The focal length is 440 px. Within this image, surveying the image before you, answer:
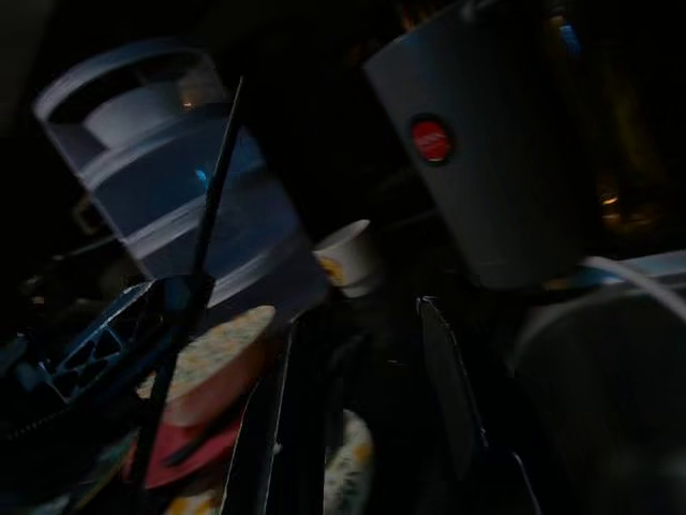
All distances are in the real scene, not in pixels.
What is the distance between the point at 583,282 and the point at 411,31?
0.860 feet

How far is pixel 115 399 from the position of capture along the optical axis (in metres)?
0.178

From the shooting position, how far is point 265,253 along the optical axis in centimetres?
57.1

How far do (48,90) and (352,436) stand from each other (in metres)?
0.503

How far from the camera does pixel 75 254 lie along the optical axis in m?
0.853

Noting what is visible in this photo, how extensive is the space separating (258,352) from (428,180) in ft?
0.783

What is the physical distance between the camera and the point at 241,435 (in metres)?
0.072

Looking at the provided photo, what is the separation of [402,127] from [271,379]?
1.071 ft

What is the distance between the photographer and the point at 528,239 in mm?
371

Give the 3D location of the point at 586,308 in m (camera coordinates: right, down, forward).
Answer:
(0.210, 0.051, 0.361)

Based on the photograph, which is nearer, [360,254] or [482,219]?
[482,219]

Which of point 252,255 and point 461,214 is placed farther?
point 252,255

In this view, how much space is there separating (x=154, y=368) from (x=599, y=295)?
351 mm

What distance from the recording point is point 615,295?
35.4 cm

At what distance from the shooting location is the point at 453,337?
0.088 m

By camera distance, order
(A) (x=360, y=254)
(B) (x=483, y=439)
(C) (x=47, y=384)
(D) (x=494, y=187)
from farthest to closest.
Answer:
(A) (x=360, y=254)
(D) (x=494, y=187)
(C) (x=47, y=384)
(B) (x=483, y=439)

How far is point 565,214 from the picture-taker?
36.6 cm

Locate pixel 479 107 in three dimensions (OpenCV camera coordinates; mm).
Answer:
(111, -111, 339)

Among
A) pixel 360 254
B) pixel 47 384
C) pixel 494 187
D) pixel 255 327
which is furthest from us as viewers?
pixel 360 254

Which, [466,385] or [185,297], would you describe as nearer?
[466,385]

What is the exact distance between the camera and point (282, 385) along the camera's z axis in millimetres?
78

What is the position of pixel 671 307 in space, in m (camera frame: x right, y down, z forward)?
(0.250, 0.045, 0.319)
